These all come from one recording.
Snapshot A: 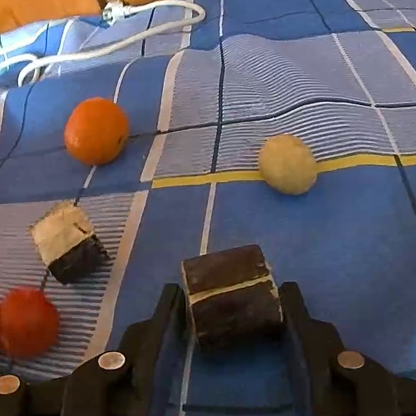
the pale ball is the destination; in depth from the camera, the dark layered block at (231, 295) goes farther
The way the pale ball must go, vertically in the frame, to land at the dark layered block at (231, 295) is down.
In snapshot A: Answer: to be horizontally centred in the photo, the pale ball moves left.
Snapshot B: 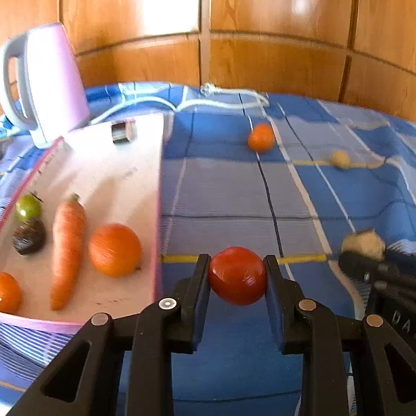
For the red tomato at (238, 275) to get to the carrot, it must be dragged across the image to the left.
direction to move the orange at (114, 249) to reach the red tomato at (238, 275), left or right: right
